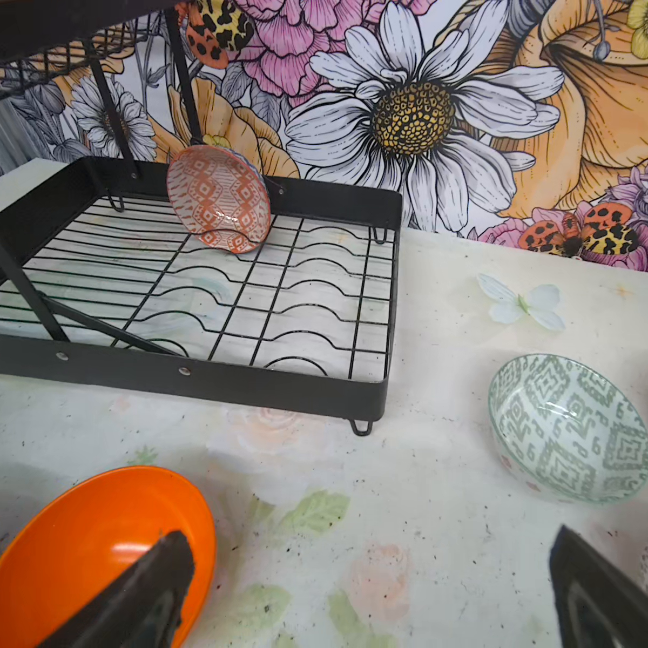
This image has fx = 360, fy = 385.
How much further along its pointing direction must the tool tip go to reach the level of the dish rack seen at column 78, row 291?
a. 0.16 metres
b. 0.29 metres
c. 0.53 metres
b

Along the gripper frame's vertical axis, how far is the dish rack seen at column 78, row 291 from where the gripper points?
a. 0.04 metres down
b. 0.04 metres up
a

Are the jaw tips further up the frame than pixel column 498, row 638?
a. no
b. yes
b

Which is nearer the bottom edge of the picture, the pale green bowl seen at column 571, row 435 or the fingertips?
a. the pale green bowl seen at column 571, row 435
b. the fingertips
b

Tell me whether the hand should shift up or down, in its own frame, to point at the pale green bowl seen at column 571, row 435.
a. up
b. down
b

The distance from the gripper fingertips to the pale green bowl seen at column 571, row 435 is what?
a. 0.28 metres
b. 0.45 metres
a

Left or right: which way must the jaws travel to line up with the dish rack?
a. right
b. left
b

